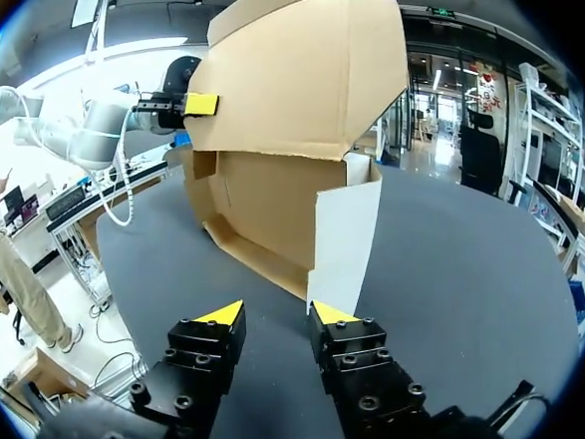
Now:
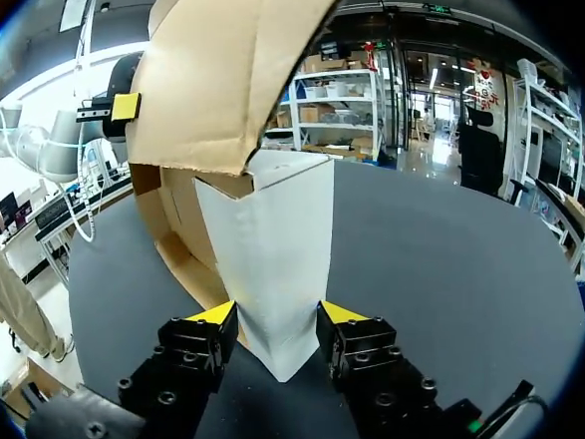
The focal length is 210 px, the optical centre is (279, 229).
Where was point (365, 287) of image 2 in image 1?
[380, 254]
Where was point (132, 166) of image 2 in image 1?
[197, 153]
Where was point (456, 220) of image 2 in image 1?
[450, 211]
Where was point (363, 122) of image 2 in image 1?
hidden
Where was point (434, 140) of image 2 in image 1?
[436, 140]
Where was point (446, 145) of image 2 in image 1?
[449, 145]
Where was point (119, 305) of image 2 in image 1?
[170, 277]
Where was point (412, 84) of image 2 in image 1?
[415, 84]
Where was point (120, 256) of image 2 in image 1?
[160, 238]
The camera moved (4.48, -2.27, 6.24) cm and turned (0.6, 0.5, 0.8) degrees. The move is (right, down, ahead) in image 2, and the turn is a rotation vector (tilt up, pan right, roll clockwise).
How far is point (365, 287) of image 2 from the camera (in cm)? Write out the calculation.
In image 1: (380, 254)
Lens distortion: too large to triangulate
Depth by eye ≈ 18.2 cm
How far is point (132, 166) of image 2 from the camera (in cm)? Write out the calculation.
In image 1: (197, 153)
Lens distortion: too large to triangulate
Depth by eye ≈ 16.9 cm
